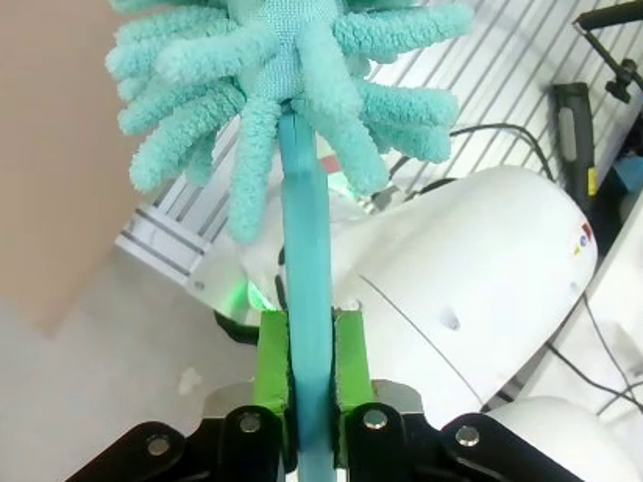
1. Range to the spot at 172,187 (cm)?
Around 61.6 centimetres.
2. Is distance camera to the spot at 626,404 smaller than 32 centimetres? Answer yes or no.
no
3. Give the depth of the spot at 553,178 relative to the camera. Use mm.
Somewhere near 740 millimetres.
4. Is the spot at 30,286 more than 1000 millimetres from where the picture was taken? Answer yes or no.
no
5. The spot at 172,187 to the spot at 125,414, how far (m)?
1.020 metres or so.
